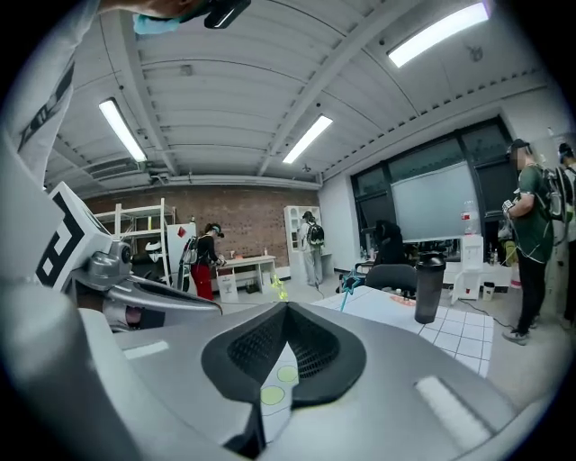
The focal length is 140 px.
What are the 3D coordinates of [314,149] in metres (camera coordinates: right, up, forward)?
(0.543, 1.779, 2.572)

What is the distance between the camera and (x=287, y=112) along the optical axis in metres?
1.581

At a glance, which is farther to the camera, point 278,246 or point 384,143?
point 278,246

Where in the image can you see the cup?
(427,288)

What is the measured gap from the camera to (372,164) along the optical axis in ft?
8.609

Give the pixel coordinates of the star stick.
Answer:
(348, 290)

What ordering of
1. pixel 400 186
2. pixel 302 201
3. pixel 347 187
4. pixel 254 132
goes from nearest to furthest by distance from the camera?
pixel 254 132
pixel 400 186
pixel 347 187
pixel 302 201

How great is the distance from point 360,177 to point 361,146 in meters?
0.848

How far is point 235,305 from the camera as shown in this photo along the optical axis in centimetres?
214.9

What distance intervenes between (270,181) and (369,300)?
3.043 metres

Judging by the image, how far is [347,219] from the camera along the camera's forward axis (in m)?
3.176

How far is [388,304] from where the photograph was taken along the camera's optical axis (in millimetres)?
421

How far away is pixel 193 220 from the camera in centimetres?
226.4

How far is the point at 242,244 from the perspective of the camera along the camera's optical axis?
3052 millimetres

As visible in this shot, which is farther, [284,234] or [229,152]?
[284,234]

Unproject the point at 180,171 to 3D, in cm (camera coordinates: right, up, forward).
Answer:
(-248.9, 144.0, 247.0)

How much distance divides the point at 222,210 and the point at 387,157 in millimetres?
3801

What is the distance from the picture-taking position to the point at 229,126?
1.665 metres

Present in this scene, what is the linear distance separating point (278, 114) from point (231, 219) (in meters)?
2.278
